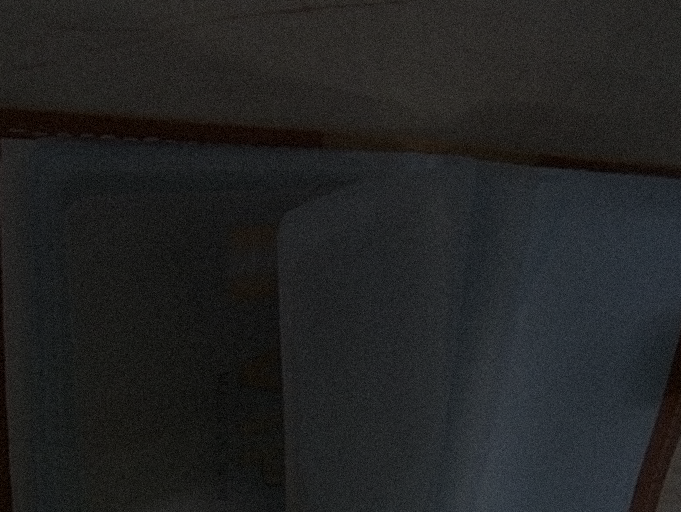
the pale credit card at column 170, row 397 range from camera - 0.101m
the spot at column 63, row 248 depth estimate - 0.091m
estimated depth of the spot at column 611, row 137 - 0.152m
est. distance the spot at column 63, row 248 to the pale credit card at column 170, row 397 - 0.027m
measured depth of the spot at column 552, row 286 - 0.135m
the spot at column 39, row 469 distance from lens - 0.095m
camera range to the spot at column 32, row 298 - 0.090m
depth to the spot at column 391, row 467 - 0.119m
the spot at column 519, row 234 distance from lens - 0.127m
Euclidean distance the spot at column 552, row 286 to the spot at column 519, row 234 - 0.015m
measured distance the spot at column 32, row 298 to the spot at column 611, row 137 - 0.120m
